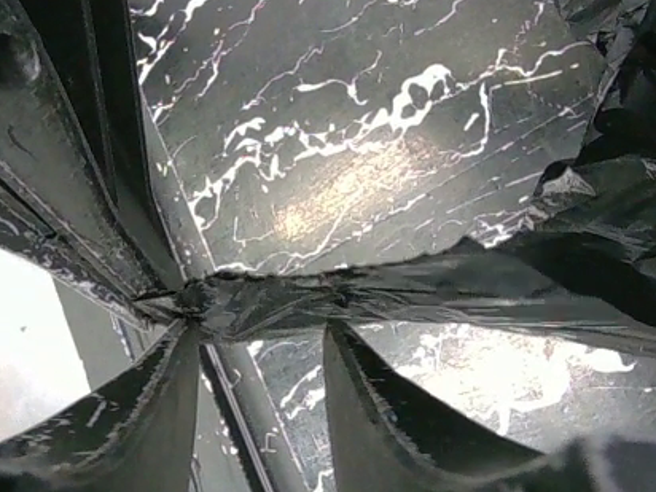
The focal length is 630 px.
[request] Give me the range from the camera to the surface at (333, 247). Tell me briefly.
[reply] The surface at (333, 247) is at a depth of 39.6cm.
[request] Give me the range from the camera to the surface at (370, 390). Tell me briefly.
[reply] The surface at (370, 390) is at a depth of 9.8cm.
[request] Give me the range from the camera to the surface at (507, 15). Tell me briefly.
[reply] The surface at (507, 15) is at a depth of 34.6cm.
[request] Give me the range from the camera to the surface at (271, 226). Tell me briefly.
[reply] The surface at (271, 226) is at a depth of 41.8cm.
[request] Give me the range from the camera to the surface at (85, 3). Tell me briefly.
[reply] The surface at (85, 3) is at a depth of 11.7cm.
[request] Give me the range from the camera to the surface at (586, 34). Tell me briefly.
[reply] The surface at (586, 34) is at a depth of 32.8cm.
